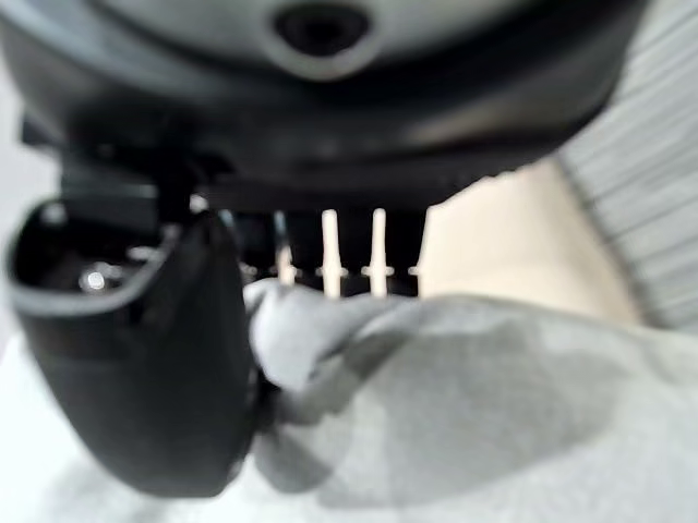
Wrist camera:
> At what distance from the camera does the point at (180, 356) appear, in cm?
7.1cm.
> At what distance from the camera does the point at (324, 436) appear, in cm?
10.1cm.
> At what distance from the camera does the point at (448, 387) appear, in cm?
10.5cm.
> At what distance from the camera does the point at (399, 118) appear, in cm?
5.2cm.
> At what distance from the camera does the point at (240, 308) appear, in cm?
8.5cm.
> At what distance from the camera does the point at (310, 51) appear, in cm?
4.7cm.
